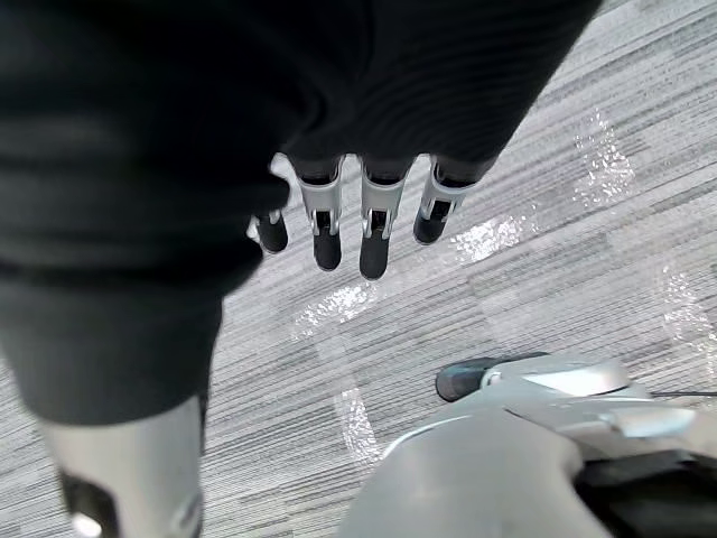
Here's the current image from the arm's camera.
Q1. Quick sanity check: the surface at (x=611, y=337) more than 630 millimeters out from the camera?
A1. no

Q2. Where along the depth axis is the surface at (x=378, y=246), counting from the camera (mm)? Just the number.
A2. 167

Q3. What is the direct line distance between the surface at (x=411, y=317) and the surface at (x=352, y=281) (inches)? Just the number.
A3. 4.8

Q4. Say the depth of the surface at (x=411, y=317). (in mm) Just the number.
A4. 557

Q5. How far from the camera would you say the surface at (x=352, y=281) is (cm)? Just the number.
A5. 59.7

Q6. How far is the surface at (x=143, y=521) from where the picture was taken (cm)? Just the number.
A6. 6.0

